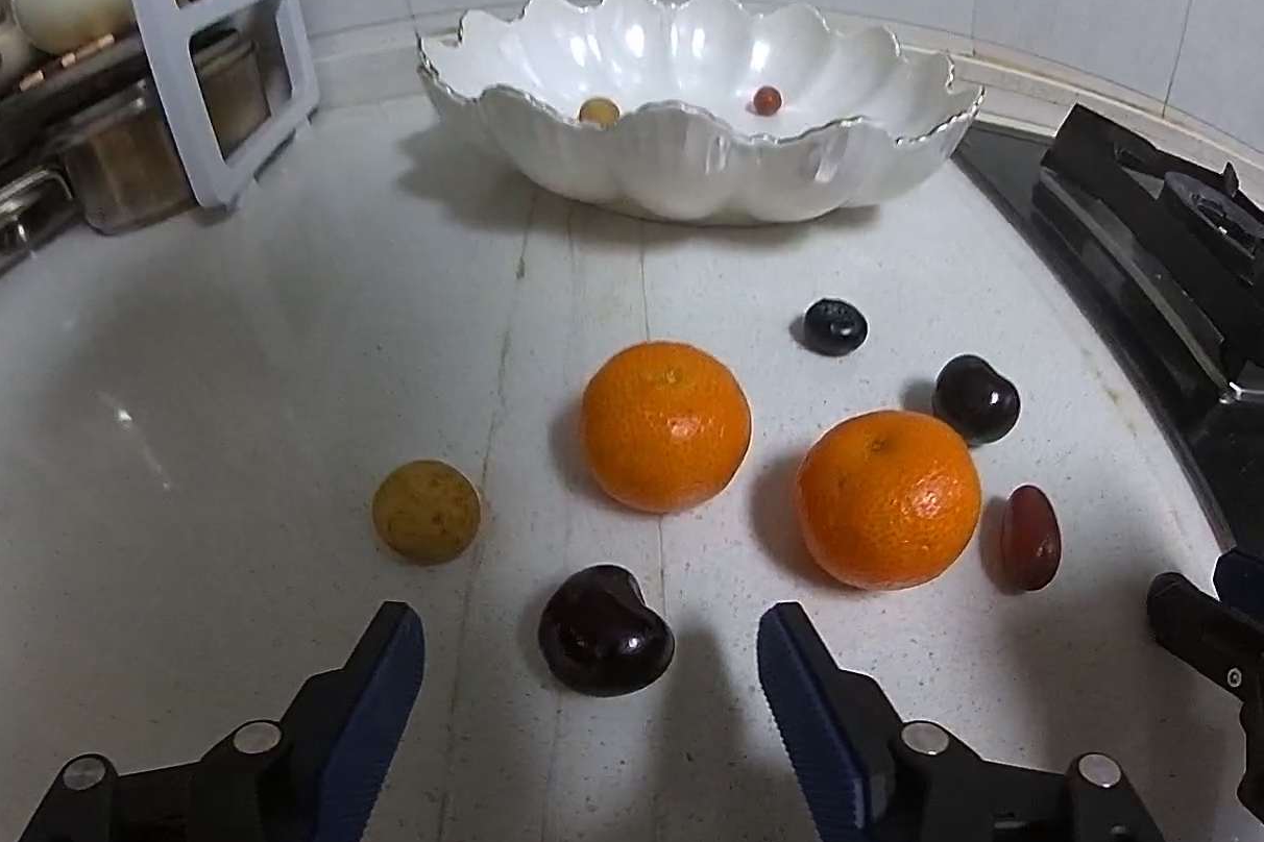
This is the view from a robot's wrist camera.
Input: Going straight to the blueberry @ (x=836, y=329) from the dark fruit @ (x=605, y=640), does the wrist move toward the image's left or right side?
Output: right
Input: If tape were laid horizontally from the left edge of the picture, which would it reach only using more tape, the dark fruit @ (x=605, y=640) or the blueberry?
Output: the blueberry
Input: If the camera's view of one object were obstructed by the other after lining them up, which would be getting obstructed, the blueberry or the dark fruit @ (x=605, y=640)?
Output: the blueberry
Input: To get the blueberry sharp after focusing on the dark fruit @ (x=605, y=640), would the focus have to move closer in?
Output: no
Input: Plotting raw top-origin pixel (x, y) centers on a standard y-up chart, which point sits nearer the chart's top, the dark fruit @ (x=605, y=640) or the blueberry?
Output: the dark fruit
